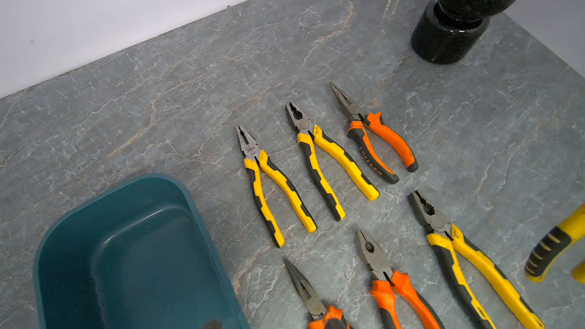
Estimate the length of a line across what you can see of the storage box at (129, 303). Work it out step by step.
Physical span ≈ 17.9 cm
Edge pixels: (38, 318), (233, 288)
Apparent span = sqrt((233 - 38)^2 + (318 - 288)^2) = 197 px
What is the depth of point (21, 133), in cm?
37.0
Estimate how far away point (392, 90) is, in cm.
37.0
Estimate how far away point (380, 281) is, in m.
0.264
